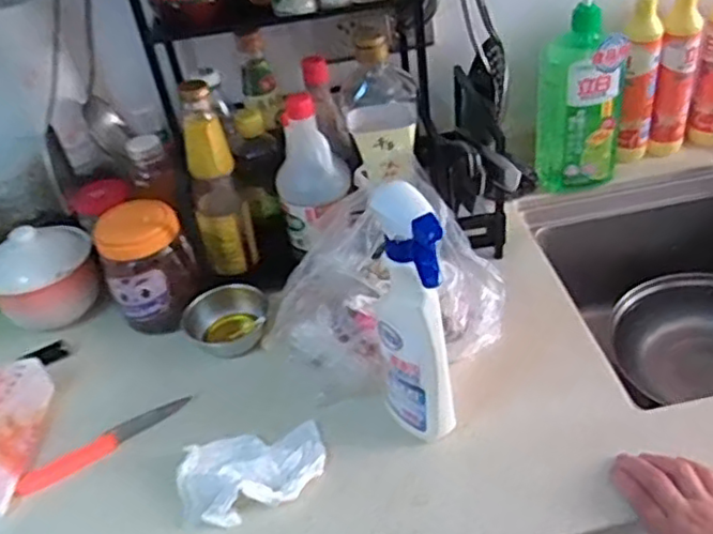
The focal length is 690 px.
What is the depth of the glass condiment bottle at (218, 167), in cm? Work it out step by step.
Edges: (189, 80), (238, 277)
Physical span ≈ 23.5 cm
Span in pixels = √((238 - 189)² + (277 - 80)²) = 203 px
Depth = focal length × physical span / span in pixels = 690 × 23.5 / 203 = 79.9 cm
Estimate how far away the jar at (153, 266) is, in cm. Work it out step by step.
Edges: (120, 204), (176, 330)
Physical span ≈ 16.2 cm
Span in pixels = √((176 - 120)² + (330 - 204)²) = 138 px
Depth = focal length × physical span / span in pixels = 690 × 16.2 / 138 = 81.0 cm
